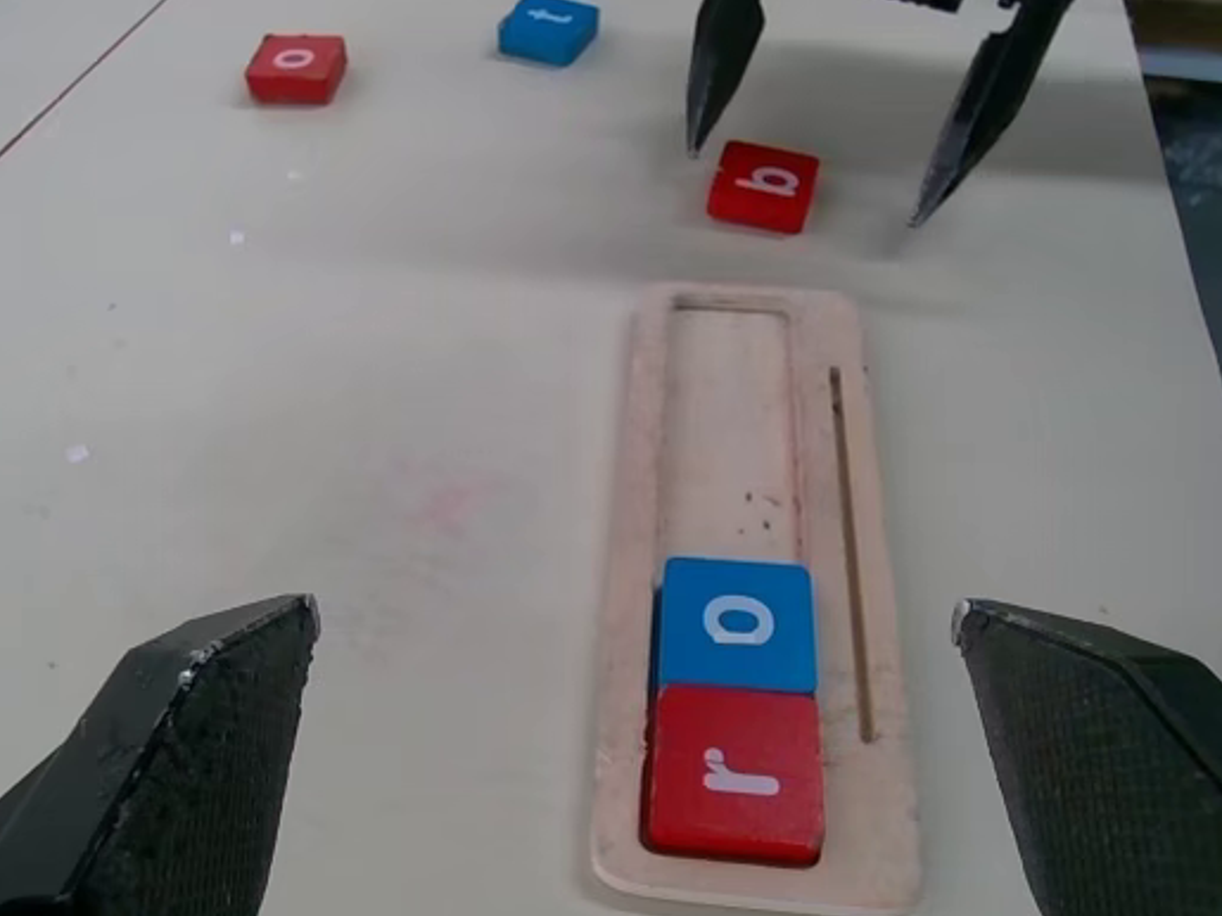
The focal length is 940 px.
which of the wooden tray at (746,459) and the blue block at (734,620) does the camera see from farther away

wooden tray

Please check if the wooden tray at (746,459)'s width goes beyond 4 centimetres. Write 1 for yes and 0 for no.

1

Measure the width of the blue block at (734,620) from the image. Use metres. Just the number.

0.030

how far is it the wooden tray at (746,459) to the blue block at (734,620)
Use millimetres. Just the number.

51

